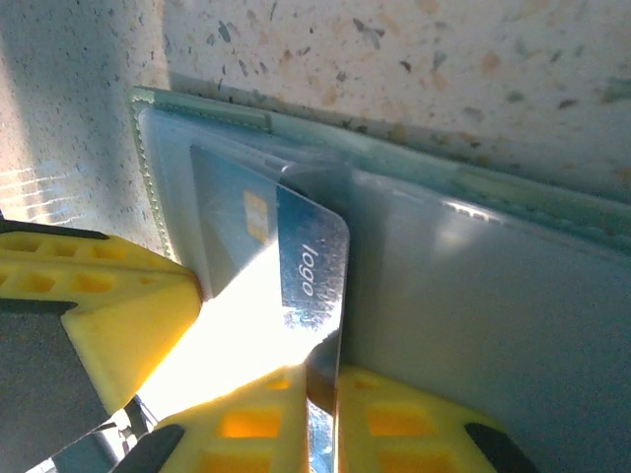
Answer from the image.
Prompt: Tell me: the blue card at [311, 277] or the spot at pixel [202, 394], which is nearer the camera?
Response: blue card at [311, 277]

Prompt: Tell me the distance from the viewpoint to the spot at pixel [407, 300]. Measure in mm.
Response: 69

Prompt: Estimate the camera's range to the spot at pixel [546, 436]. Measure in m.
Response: 0.061

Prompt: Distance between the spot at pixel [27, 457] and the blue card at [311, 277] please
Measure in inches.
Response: 3.6

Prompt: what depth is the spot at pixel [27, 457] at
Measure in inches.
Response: 3.9

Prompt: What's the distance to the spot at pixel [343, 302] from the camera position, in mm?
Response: 76

